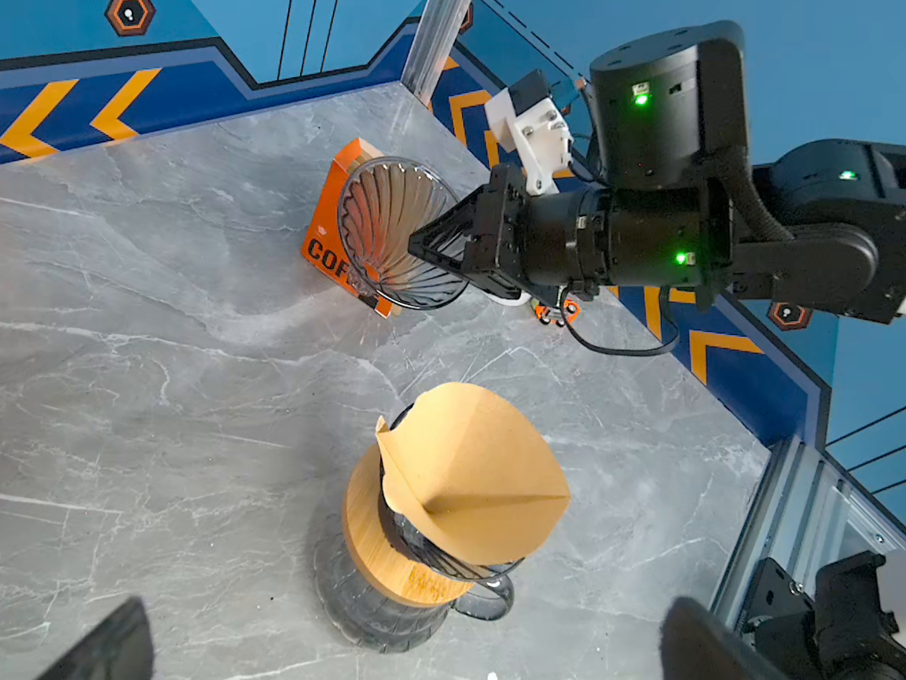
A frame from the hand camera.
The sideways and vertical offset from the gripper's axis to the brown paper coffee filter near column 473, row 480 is 4 centimetres right and 13 centimetres down.
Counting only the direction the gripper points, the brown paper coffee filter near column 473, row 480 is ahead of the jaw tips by 19 centimetres.
